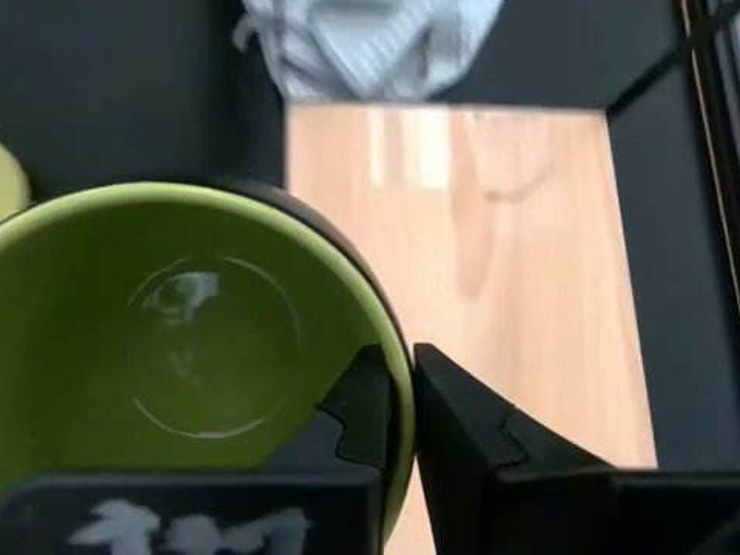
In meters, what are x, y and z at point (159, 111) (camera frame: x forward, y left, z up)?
(0.321, 0.138, 0.109)

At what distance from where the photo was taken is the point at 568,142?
12.29 inches

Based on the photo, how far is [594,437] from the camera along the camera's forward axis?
0.893 ft

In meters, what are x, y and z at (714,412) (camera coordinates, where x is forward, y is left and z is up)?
(0.332, -0.225, -0.088)

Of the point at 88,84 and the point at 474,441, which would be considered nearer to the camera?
the point at 474,441

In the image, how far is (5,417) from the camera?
0.106 metres

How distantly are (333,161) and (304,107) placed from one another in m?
0.039

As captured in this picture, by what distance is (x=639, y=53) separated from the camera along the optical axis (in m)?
0.391

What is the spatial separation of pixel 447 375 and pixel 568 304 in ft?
0.742

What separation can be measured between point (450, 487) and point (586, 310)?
245 millimetres

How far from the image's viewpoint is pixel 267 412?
0.145 meters

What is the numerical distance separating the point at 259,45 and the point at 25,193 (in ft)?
0.586

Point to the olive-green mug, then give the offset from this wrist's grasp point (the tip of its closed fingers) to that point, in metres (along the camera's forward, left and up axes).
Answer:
(147, 369), offset (0.029, 0.069, -0.007)

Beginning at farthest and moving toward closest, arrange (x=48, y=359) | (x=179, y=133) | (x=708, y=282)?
(x=708, y=282), (x=179, y=133), (x=48, y=359)

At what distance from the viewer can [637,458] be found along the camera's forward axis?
0.271 metres

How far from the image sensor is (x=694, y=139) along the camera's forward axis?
0.379 meters

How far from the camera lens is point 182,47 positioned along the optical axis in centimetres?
33.2

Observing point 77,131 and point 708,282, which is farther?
point 708,282
